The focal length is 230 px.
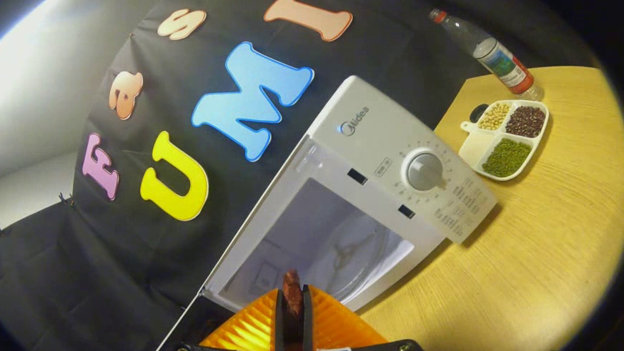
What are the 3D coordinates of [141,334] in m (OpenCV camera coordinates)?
(-0.705, 0.752, 0.549)

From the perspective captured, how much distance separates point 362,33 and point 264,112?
0.41 m

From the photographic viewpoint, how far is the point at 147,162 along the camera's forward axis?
0.74 m

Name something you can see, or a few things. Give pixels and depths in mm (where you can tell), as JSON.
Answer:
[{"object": "wooden table", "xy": [543, 251]}, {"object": "clear bottle", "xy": [490, 51]}, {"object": "white microwave", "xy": [401, 143], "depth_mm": 203}]

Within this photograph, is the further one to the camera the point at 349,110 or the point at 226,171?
the point at 226,171

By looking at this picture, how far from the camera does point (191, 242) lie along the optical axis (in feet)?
2.52

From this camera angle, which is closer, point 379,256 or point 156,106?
point 379,256

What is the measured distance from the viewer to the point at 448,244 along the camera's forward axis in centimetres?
26.7

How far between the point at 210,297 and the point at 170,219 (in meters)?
0.62

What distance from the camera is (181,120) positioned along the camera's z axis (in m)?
0.69

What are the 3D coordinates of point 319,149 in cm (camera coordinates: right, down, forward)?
(0.7, -2.7, 21.1)

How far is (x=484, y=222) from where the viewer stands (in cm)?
22.6

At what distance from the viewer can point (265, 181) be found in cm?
69.1

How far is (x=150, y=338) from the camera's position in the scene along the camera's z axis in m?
0.56

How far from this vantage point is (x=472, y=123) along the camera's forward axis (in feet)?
1.20

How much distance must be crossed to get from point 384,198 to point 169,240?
89.3 centimetres

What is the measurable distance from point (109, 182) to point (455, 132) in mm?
1290

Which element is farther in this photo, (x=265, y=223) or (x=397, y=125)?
(x=265, y=223)
